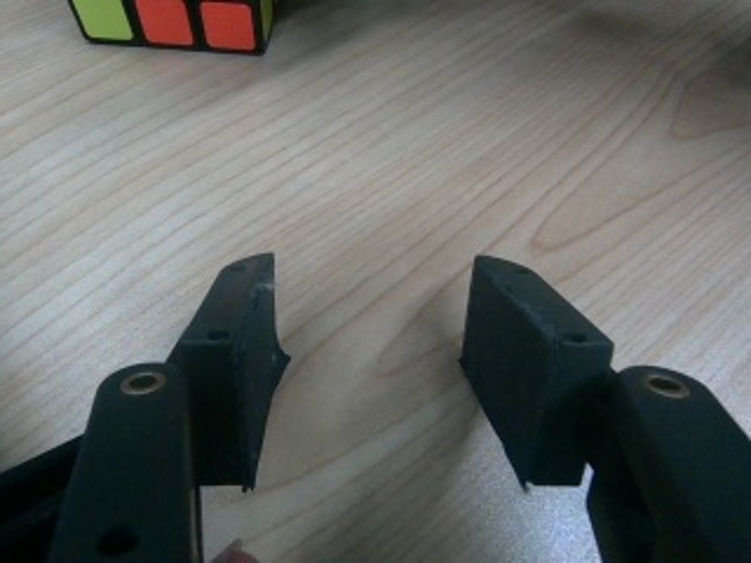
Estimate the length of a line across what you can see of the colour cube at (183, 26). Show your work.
Real size ≈ 5.7 cm
Endpoints: (80, 26), (271, 26)
Size in the image = 271 − 80 = 191 px
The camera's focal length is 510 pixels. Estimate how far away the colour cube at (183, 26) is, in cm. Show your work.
Distance = focal length × real size ÷ size in the image = 510 × 5.7 ÷ 191 = 15.2 cm
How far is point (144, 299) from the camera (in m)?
0.115
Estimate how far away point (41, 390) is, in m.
0.104
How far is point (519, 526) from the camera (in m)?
0.093
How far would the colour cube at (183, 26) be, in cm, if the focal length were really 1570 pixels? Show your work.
Distance = focal length × real size ÷ size in the image = 1570 × 5.7 ÷ 191 = 46.9 cm
